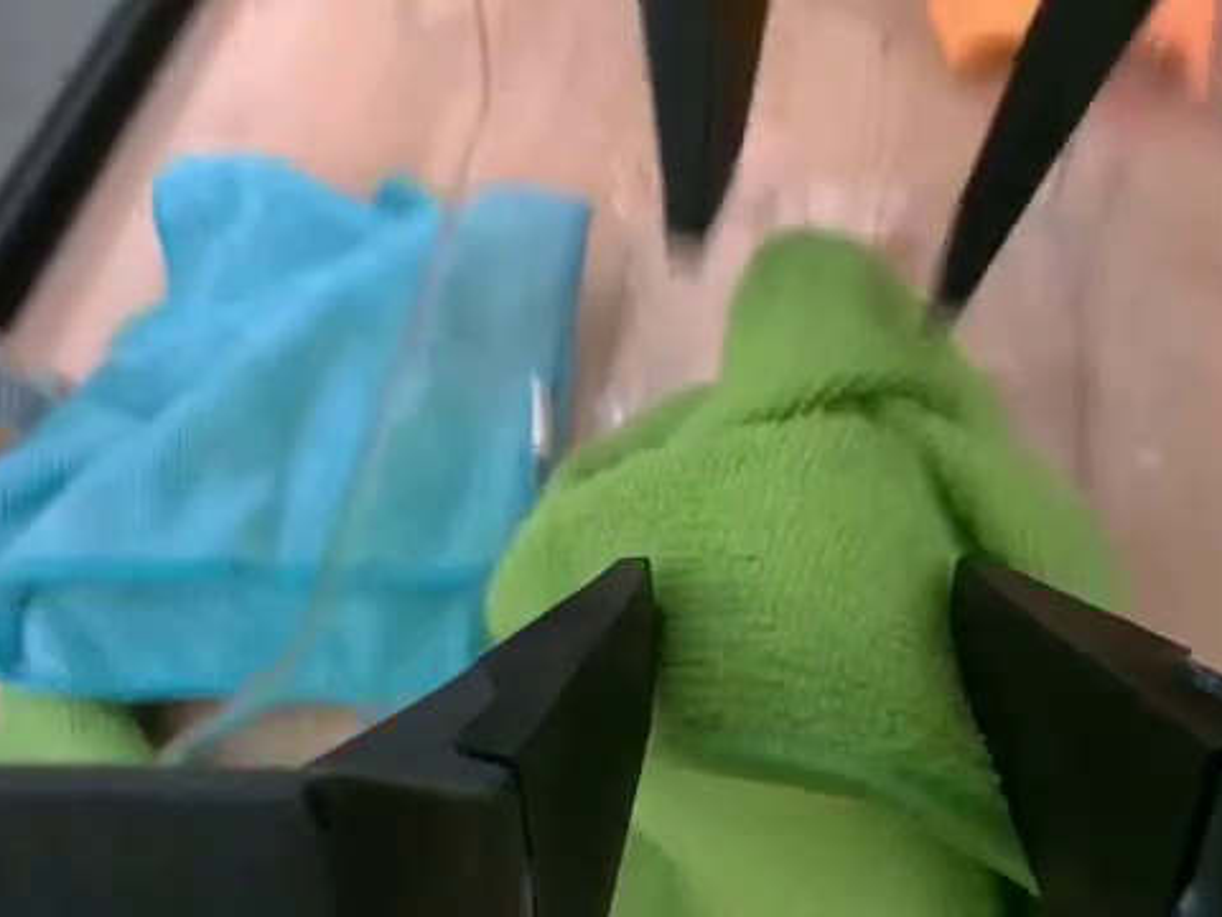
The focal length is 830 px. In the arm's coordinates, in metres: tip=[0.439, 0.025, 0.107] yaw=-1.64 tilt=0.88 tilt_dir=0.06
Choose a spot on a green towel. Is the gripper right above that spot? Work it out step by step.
Green towel: pixel (798, 510)
Going straight down, the gripper lands at: (805, 610)
Offset right in the picture ≈ -0.001 m
Offset up in the picture ≈ 0.012 m
Picture right, in the arm's axes = (cos(yaw), sin(yaw)) = (cos(-1.64), sin(-1.64)) = (-0.069, -0.998)
Picture up, in the arm's axes = (-sin(yaw), cos(yaw)) = (0.998, -0.069)
Move = offset right · picture right + offset up · picture up = -0.001 · (-0.069, -0.998) + 0.012 · (0.998, -0.069) = (0.012, 0.000) m
Goal = tip + move = (0.439, 0.025) + (0.012, 0.000) = (0.451, 0.025) m
Length of the move = √(0.012² + 0.000²) = 0.012 m
Lined up (within 0.02 m)? 0.012 < 0.02, so yes
